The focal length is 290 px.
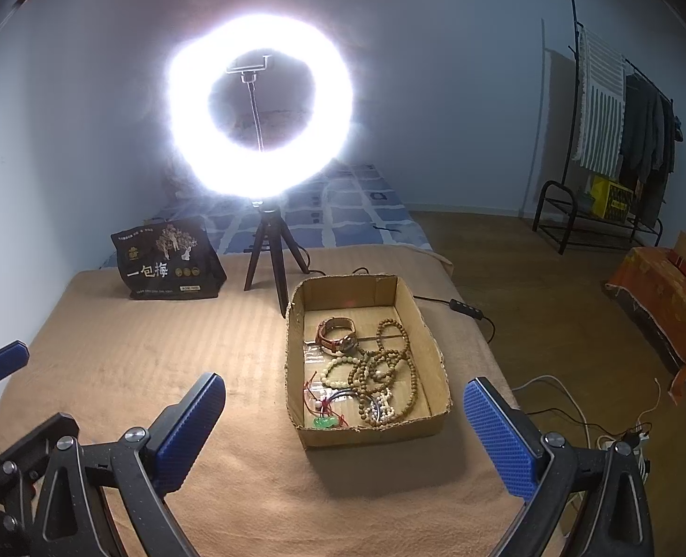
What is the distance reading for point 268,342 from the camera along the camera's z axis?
16.98 inches

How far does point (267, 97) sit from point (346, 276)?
4.118ft

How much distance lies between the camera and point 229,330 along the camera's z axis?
452mm

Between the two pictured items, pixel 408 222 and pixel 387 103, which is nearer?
pixel 408 222

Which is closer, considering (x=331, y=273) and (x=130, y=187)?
(x=331, y=273)

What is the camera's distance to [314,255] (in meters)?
0.651

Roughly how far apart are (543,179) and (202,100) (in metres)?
2.194

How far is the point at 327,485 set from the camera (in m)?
0.250

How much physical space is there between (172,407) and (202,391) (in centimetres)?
1.4

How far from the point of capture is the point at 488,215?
5.960 ft

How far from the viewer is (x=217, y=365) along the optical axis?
388mm

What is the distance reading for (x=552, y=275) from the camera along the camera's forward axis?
1.191 meters

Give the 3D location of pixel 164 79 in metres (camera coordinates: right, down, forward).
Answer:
(-0.819, -0.932, 0.903)

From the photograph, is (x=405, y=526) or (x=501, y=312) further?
(x=501, y=312)

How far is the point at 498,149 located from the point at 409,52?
85.0 centimetres

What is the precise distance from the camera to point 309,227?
0.820 m

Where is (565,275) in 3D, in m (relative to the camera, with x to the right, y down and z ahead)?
(1.168, -0.028, 1.185)

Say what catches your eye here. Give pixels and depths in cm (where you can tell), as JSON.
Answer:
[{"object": "black tripod", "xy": [276, 250], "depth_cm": 47.0}, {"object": "brown-strap watch", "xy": [337, 336], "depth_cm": 43.0}, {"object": "green charm", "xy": [323, 421], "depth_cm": 30.6}, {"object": "shallow cardboard box", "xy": [436, 364], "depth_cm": 32.7}, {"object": "tan blanket", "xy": [152, 341], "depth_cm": 42.2}, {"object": "pale bead bracelet", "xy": [337, 371]}]
